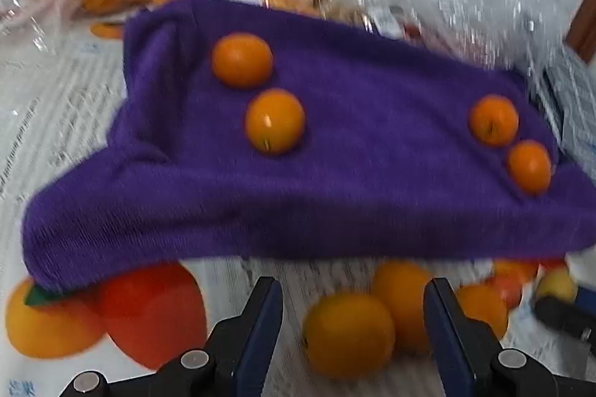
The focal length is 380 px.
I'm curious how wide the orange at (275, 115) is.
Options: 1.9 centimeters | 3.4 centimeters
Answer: 3.4 centimeters
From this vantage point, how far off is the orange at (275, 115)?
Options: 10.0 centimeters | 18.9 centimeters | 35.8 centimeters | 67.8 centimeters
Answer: 18.9 centimeters
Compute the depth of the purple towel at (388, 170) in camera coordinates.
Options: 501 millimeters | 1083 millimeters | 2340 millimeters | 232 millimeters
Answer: 232 millimeters
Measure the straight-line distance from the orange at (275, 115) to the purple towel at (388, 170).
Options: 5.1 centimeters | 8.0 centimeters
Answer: 8.0 centimeters
